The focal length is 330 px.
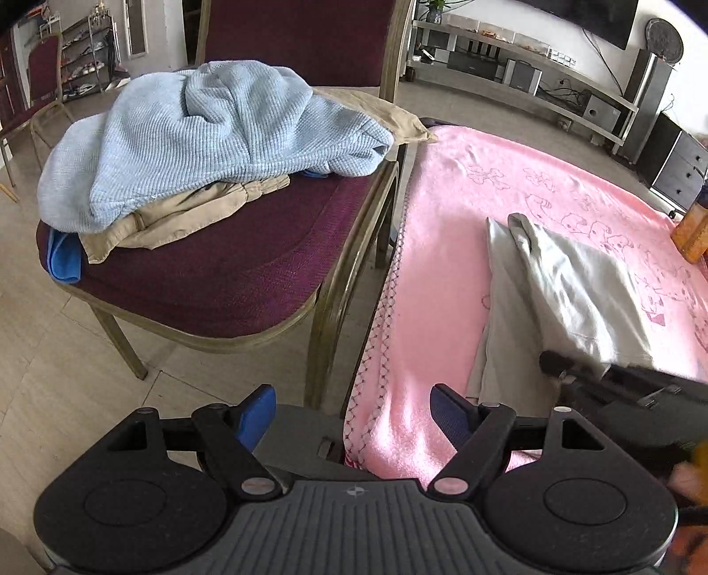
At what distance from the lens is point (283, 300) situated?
22.9cm

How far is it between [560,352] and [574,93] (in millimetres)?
2464

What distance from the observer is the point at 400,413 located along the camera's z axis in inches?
8.49

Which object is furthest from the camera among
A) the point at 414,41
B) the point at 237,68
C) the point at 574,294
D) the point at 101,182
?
the point at 414,41

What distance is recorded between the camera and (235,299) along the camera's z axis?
211mm

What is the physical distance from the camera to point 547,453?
0.066 metres

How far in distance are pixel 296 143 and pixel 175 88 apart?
5.42 inches

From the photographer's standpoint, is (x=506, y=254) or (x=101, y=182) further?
(x=506, y=254)

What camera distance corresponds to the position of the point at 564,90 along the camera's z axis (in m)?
1.569

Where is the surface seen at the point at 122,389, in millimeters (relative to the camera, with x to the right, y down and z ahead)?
(-491, 161, 549)

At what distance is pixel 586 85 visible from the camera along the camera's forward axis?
4.724ft

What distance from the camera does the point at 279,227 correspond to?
0.241 meters

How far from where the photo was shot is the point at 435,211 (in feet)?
1.164

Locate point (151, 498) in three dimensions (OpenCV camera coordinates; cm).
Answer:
(-4.2, 3.8, 4.9)

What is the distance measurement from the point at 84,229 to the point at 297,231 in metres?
0.166

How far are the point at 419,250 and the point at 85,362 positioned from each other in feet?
2.487

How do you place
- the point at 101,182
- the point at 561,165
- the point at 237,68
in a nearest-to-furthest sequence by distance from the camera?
1. the point at 101,182
2. the point at 237,68
3. the point at 561,165

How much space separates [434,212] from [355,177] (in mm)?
107

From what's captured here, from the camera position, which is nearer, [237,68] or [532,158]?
[237,68]

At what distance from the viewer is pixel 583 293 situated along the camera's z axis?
0.298 m

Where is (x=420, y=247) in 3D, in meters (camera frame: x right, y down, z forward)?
(0.062, -0.064, 0.316)

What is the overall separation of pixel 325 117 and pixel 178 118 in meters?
0.125

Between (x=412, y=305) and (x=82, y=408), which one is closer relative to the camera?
(x=412, y=305)
